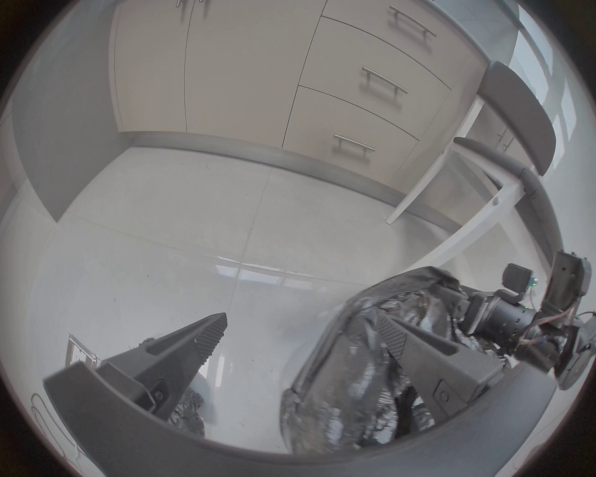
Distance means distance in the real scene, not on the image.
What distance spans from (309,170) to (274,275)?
481 mm

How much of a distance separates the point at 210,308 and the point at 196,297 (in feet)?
0.134

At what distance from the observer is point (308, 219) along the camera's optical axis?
0.518 metres

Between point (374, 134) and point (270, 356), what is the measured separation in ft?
2.266

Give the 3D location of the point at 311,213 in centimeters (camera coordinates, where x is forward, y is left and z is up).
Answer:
(54.0, -4.6, 8.6)

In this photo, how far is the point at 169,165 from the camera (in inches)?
19.43

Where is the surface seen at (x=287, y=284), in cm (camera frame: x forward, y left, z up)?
(37.4, 2.3, -11.1)

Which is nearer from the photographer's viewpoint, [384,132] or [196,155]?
[384,132]

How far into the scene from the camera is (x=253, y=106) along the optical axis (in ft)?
1.348

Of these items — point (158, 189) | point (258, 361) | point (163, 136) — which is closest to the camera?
point (258, 361)

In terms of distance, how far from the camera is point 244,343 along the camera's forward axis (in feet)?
0.902

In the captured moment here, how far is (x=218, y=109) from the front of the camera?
1.343 feet

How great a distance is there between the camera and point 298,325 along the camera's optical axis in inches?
12.80

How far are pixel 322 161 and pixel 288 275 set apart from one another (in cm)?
47.2

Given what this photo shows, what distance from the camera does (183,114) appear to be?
40.5 cm

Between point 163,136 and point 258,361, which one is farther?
point 163,136

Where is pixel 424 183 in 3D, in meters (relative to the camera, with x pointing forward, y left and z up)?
(0.456, -0.443, 0.192)

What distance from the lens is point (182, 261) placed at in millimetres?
328

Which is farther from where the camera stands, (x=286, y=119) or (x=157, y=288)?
(x=286, y=119)

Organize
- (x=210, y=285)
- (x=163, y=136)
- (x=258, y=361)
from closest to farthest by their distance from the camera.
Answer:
(x=258, y=361), (x=210, y=285), (x=163, y=136)

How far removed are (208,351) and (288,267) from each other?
33.2 centimetres

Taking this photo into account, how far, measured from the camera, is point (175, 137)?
1.663 feet

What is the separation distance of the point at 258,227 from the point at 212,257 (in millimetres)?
149
